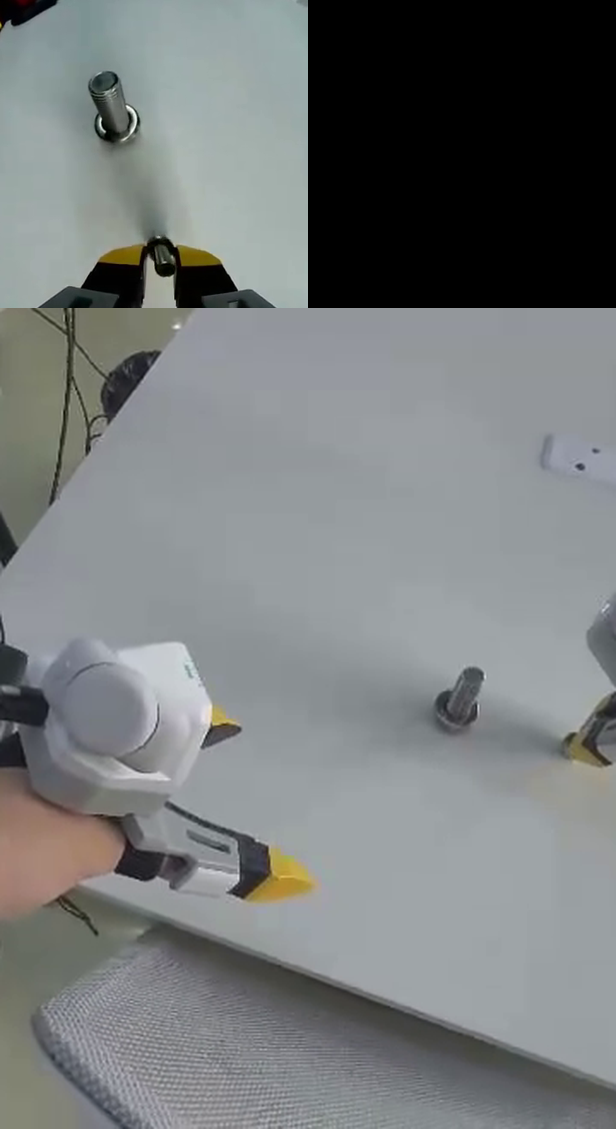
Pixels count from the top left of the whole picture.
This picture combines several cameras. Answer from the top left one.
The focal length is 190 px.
Has the counter @ (260,127) got more than 30 cm of space between it and the camera?
Answer:
no
Depth-wise, which is further back, the point at (149,147) or the point at (215,31)? Answer in a sentence.
Answer:
The point at (215,31) is further.
Guess how far the point at (109,107) is from the lens. Answer in a sentence.
Answer:
That's 11.0 cm.
Need to know the nearer one: the point at (108,127) or the point at (193,131). Answer in a sentence.
Answer:
That's the point at (108,127).
Could you work out the distance between the point at (108,127) and the counter @ (260,127)? Tell me briefly.
Answer:
Straight line: 14.4 cm.
Looking at this photo, what's the depth of the point at (279,176)? Tell me briefly.
Answer:
Roughly 14.9 cm.
